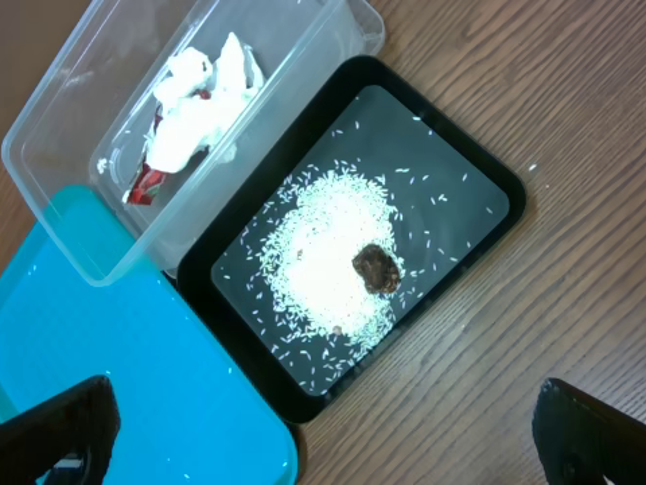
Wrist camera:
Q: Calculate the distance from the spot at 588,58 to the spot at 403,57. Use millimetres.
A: About 142 millimetres.
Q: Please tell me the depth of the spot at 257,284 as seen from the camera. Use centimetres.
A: About 42.0 centimetres.
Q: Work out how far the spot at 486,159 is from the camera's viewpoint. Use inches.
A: About 13.6 inches.
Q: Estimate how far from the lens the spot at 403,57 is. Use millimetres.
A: About 376 millimetres.
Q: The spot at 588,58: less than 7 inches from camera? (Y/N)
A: N.
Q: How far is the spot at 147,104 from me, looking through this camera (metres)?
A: About 0.465 metres.
